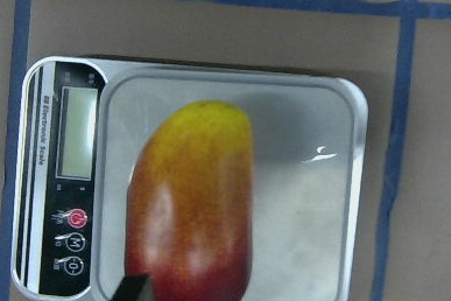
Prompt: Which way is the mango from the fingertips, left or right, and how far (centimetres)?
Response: left 5.1

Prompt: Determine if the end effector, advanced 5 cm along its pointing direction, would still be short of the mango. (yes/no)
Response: Yes.

